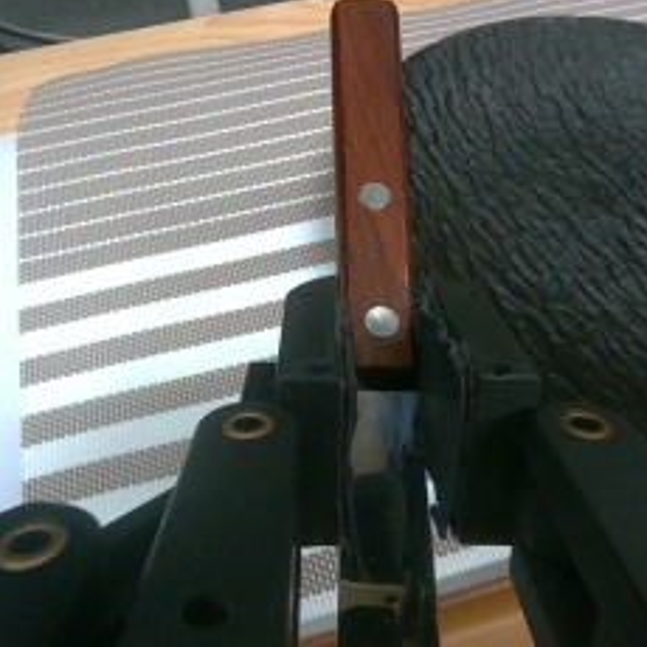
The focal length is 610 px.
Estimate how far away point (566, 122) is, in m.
0.260
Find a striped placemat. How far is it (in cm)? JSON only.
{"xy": [175, 144], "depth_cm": 27.5}
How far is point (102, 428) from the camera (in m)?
0.202
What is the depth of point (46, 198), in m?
0.260
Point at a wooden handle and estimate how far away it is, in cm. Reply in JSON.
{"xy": [367, 52], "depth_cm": 11.9}
